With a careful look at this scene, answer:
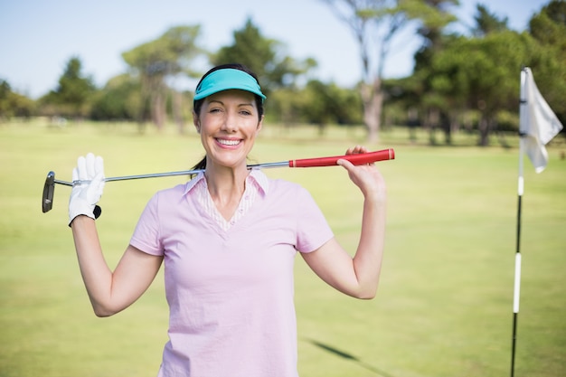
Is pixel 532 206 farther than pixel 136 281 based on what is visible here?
Yes

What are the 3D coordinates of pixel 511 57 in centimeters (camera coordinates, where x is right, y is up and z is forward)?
(1330, 764, 3444)

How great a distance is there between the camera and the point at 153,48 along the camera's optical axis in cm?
6047

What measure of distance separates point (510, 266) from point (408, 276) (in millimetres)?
1530

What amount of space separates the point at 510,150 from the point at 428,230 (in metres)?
23.0

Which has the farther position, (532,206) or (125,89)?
(125,89)

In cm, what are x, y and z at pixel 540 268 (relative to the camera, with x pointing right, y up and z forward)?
(313, -98, 718)

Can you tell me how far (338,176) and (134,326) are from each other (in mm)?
13461

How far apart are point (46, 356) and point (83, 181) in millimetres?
3044

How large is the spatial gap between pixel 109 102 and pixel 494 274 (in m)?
72.9

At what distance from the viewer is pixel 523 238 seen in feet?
30.3

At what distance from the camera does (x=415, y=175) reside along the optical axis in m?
18.7

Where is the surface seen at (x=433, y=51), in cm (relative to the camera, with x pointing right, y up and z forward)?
(1325, 1210, 5203)

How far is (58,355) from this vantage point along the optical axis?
14.2 ft

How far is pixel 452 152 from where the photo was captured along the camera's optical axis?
29047 millimetres

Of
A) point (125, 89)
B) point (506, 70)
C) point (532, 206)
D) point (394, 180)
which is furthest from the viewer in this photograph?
point (125, 89)

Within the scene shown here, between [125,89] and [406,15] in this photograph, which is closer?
[406,15]

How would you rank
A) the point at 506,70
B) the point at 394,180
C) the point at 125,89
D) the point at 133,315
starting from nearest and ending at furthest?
the point at 133,315 → the point at 394,180 → the point at 506,70 → the point at 125,89

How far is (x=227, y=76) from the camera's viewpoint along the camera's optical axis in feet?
5.34

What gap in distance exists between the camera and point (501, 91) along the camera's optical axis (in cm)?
3447

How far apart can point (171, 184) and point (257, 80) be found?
13.3 meters

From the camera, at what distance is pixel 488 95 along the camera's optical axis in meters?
35.7

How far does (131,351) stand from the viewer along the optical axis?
4.41 m
